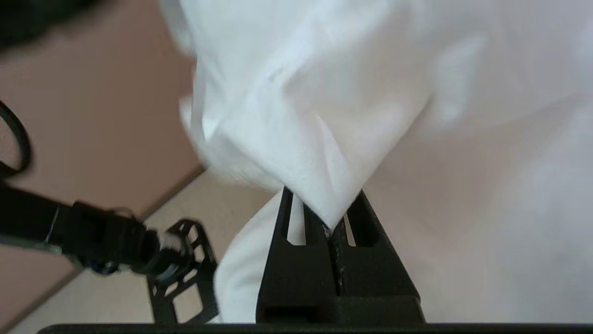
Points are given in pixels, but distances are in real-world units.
What is the Euclidean distance between the point at (160, 260) and the point at (213, 231)? Roughly is fine. -> ~664 millimeters
Who is nearer to the camera, the point at (213, 231) or the point at (179, 249)? -> the point at (179, 249)
Camera distance of the point at (140, 266)? Roughly is fine. -> ~501 millimeters
Along the optical axis, what's the offset from the point at (135, 120) to the point at (155, 175)? Roughly is fine. -> ~180 millimeters
What distance is the point at (160, 260) from the camera at? Roughly is fine. -> ~534 millimeters
How far from the camera would you say the point at (242, 211) is? Roughly is fine. -> ~1185 millimeters
Not the pixel distance, the real one: how far is the point at (179, 249) from the point at (135, 120)? Roughly is fine. -> ~625 millimeters
How much is the distance from the point at (140, 266) to the point at (242, 211)? Roughly is fine. -> ~685 millimeters
